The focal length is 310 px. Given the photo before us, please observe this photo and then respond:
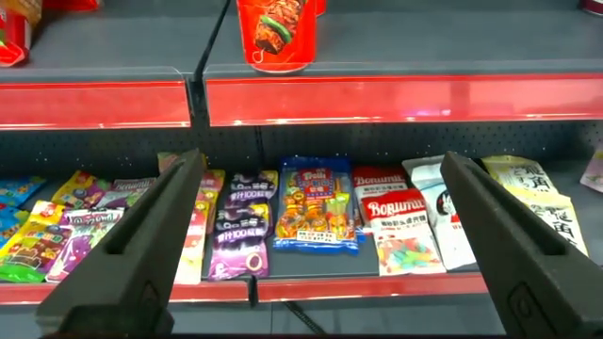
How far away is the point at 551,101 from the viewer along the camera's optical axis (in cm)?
27.7

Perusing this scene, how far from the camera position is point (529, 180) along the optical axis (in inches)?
27.80

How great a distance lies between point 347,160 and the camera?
732mm

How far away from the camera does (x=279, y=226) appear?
1.998ft

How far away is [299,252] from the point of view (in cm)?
59.9

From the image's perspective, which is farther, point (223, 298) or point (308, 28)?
point (223, 298)

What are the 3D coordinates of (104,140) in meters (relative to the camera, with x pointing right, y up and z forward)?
(-0.449, 0.085, 0.704)

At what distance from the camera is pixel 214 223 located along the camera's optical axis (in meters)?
0.643

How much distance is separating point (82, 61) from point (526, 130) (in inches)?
32.96

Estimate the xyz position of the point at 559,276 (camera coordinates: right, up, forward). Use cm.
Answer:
(6.1, -2.3, 7.4)

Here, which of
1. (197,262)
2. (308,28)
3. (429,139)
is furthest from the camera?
(429,139)

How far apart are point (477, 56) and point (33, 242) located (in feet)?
2.589

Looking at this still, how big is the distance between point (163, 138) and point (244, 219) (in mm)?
268

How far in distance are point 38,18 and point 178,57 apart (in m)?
0.185

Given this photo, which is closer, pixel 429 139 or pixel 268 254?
pixel 268 254

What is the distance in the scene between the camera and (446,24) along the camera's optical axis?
0.339 meters

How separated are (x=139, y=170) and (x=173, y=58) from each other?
552mm

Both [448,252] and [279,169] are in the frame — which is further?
[279,169]

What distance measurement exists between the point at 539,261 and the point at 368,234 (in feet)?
1.832

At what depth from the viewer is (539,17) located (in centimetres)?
35.4

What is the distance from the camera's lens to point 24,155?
2.392 feet

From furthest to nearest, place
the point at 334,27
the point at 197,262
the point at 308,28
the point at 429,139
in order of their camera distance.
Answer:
the point at 429,139 > the point at 197,262 > the point at 334,27 > the point at 308,28

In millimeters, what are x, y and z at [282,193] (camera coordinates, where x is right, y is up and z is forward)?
(-41, -34, 659)
